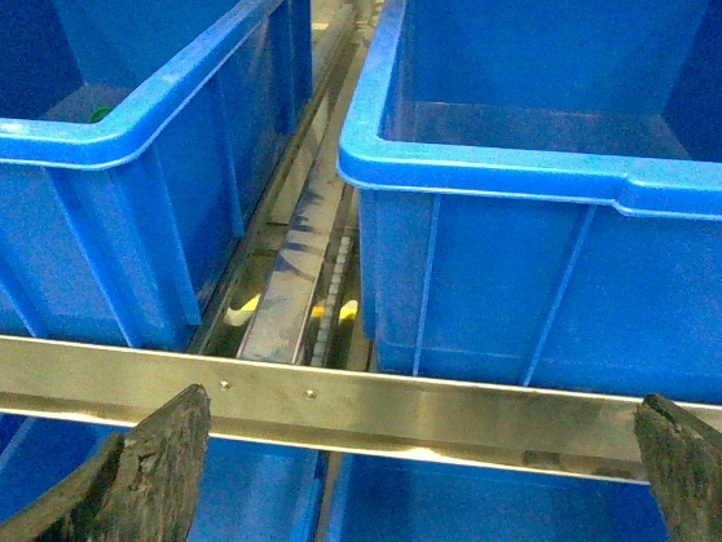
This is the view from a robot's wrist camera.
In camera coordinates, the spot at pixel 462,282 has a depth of 25.9 cm.
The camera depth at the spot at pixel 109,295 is 28.6 cm.
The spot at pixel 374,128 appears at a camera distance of 23.2 cm.
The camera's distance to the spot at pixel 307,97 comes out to 59.7 cm.
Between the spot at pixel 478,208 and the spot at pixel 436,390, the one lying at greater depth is the spot at pixel 436,390.
